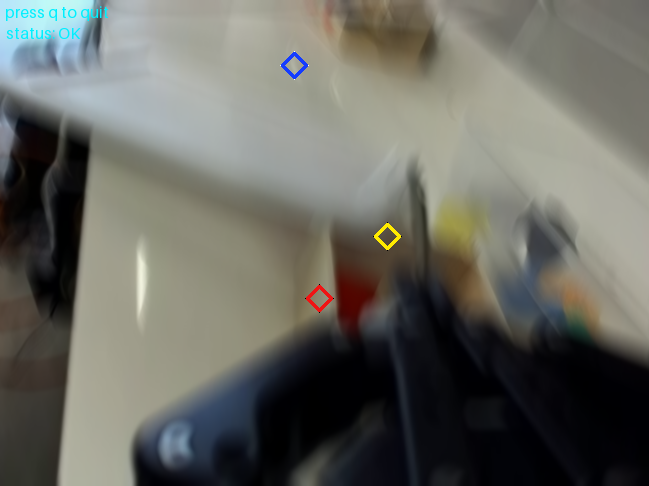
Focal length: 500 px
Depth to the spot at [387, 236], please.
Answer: Approximately 37.0 centimeters.
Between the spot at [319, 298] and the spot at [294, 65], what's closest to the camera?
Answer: The spot at [319, 298].
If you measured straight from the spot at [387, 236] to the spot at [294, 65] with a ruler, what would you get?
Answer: Approximately 45.0 centimeters.
